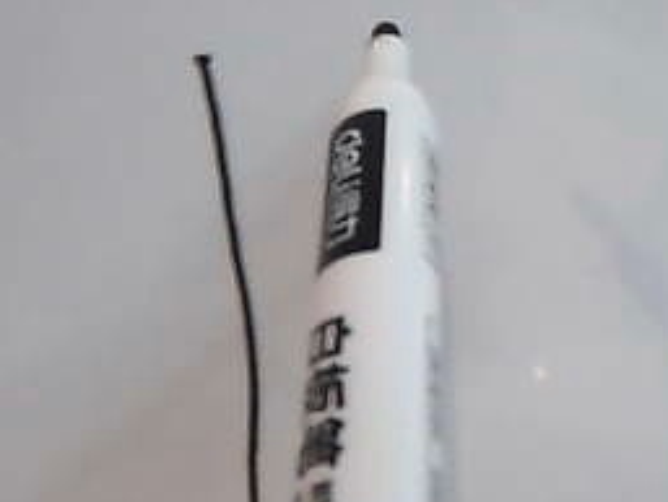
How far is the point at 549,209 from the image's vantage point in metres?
0.20

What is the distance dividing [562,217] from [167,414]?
101mm

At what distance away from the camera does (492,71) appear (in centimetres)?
19.9

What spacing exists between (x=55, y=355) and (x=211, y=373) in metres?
0.04

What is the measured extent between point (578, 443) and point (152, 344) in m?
0.09

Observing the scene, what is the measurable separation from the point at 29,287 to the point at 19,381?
24 mm

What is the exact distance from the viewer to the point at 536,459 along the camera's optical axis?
21.4 cm

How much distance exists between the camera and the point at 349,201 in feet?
0.44

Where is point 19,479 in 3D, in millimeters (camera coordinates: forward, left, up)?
(281, 72, -53)

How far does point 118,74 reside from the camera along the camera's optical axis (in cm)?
23.5

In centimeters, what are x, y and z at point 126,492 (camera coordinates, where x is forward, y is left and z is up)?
(26.7, 4.6, -5.4)

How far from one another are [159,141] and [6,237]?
4.7 cm

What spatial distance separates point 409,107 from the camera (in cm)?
14.8

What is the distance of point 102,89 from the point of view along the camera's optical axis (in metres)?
0.24

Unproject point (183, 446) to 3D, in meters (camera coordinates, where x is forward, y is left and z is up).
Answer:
(0.255, 0.032, -0.042)

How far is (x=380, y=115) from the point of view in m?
0.14

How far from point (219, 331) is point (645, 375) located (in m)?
0.09

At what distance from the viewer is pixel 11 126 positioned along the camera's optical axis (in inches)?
9.83
